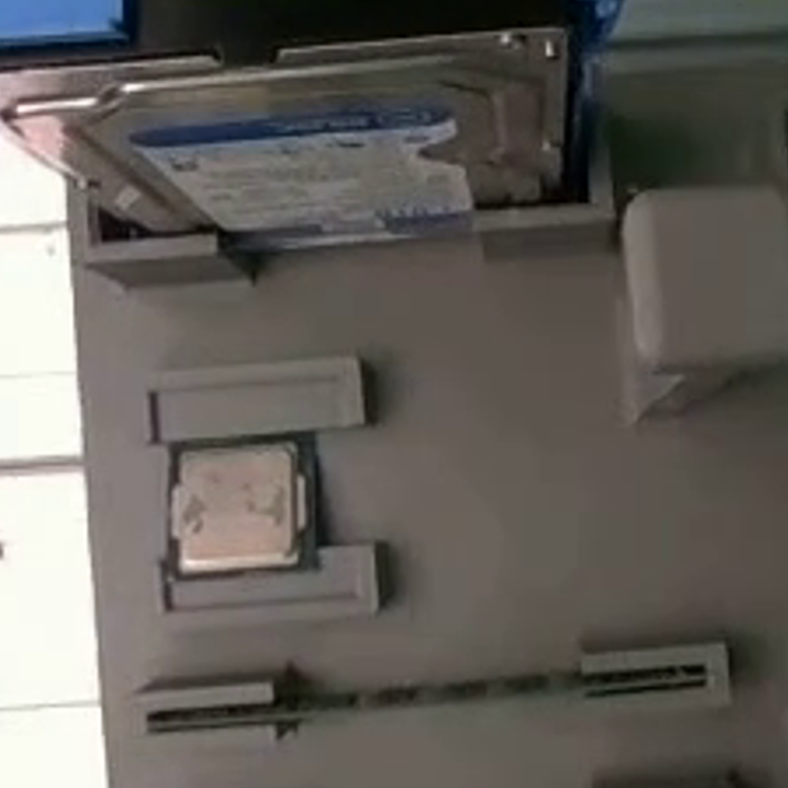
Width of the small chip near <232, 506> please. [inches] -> 1.5 in
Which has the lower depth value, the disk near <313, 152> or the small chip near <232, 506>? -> The disk
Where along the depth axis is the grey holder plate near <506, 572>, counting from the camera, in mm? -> 359 mm
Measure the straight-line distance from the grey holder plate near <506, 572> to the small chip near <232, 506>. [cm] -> 7.1 cm
